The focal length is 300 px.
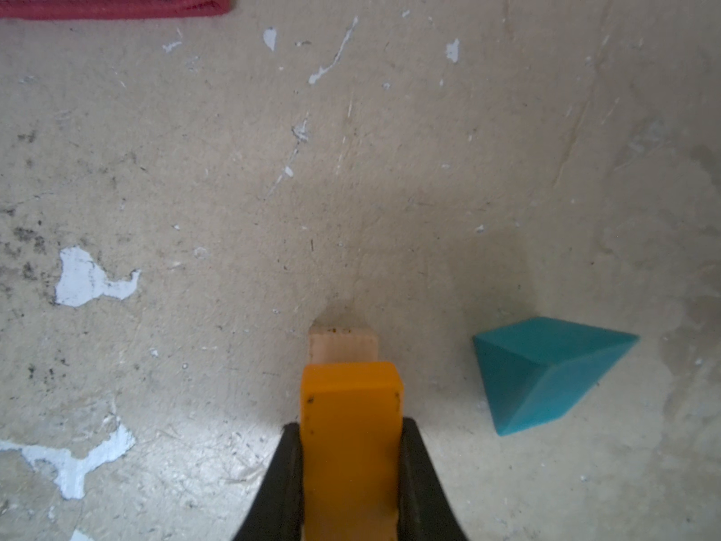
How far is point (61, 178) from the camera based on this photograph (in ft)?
0.349

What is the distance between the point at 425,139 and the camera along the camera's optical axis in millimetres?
122

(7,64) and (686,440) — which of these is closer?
(7,64)

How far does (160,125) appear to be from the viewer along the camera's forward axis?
110mm

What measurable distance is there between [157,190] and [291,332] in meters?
0.072

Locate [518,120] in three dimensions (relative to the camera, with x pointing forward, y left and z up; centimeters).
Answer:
(12.7, -6.3, 5.6)

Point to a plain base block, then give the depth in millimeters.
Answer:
(343, 349), 106 millimeters

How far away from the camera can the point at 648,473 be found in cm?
13.7

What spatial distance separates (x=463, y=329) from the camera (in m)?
0.126

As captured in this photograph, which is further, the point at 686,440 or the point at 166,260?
the point at 686,440

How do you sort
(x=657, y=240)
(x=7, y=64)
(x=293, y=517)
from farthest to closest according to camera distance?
(x=657, y=240), (x=7, y=64), (x=293, y=517)

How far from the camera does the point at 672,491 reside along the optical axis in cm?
13.8

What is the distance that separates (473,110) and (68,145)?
0.156m

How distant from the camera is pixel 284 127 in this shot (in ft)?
0.380

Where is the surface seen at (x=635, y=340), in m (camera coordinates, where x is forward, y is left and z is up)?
(0.090, -0.076, -0.018)

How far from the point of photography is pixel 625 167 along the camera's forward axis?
0.132 m

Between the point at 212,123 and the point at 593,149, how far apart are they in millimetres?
152

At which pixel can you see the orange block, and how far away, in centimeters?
(352, 393), 8.6 centimeters

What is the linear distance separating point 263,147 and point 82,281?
83 millimetres
